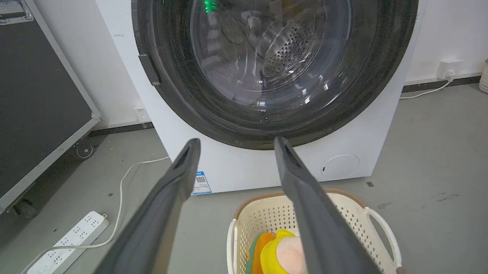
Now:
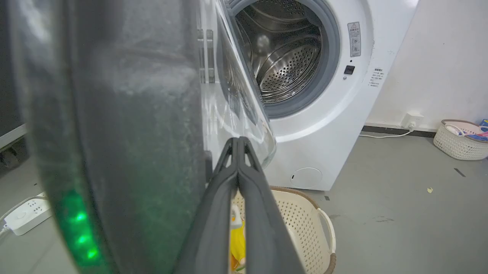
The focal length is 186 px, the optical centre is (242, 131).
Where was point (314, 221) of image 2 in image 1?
[363, 223]
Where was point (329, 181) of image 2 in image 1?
[369, 165]
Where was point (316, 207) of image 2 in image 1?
[363, 205]
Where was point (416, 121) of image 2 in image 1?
[454, 69]
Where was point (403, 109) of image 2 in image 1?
[436, 59]
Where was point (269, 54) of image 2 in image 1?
[264, 34]
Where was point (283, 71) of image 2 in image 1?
[285, 48]
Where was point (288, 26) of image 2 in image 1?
out of view
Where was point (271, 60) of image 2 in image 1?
[268, 39]
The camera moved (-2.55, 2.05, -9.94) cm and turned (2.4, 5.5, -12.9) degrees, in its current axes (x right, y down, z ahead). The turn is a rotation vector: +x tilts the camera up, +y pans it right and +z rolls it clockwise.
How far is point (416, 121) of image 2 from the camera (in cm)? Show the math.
In image 1: (454, 69)
Lens distortion: too large to triangulate
Estimated depth ~ 108.7 cm
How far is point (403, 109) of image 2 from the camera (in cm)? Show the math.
In image 1: (436, 59)
Lens distortion: too large to triangulate
Estimated depth ~ 109.3 cm
